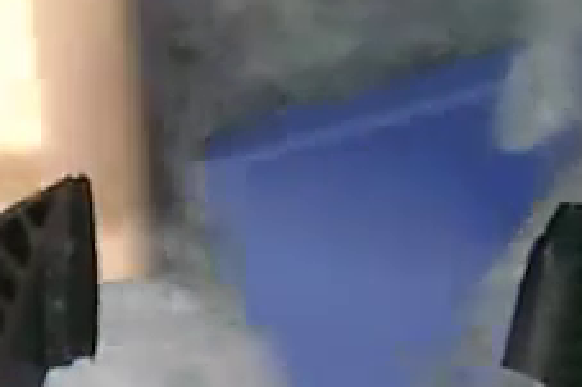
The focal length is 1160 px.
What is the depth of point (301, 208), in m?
0.127
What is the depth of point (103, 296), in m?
0.142
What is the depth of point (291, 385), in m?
0.134
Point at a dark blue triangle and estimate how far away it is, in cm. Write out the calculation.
Pixel: (383, 231)
Edges: (251, 324), (554, 179)
Apparent size = √((554 − 251)² + (324 − 179)²) = 336 px
True size ≈ 3.7 cm
Distance from the camera = focal length × true size ÷ apparent size = 1160 × 3.7 ÷ 336 = 12.8 cm
